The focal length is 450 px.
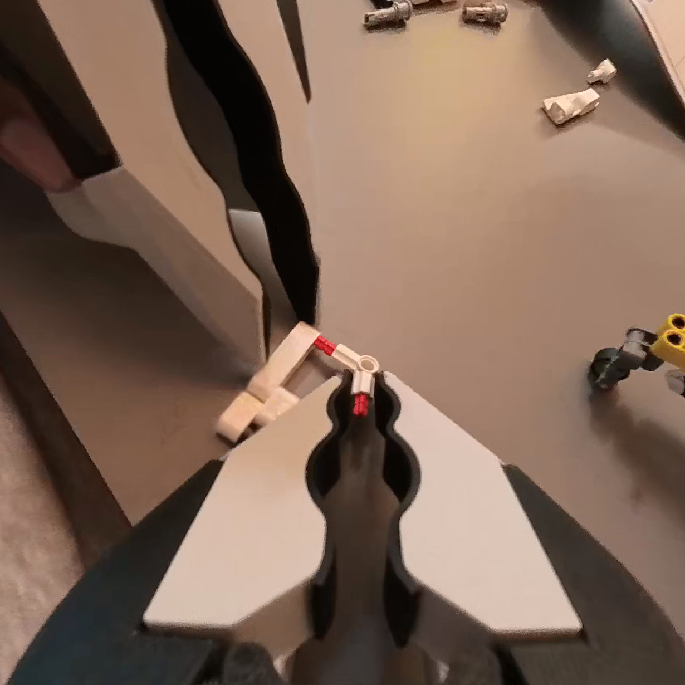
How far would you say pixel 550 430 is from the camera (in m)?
0.167

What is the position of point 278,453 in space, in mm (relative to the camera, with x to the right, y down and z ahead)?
(-14, 25, 95)

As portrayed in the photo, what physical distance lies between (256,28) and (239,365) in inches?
3.53

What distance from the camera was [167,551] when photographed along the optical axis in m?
0.071

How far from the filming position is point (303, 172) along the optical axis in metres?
0.143

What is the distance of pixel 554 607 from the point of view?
59 millimetres

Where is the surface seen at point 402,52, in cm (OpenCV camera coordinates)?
(3.0, -13.2, 23.8)

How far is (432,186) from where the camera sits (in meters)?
0.207

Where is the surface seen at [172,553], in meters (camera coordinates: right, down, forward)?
(-0.028, 0.036, 0.071)

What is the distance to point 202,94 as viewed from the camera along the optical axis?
13.9 cm

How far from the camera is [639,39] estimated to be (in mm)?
298

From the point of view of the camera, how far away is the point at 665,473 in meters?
0.170

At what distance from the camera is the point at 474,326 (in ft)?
0.591
